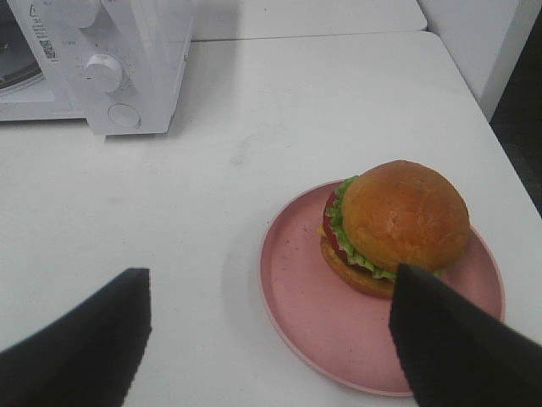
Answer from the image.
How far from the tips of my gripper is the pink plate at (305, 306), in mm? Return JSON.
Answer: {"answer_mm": 269}
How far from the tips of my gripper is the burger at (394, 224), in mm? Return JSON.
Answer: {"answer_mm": 224}
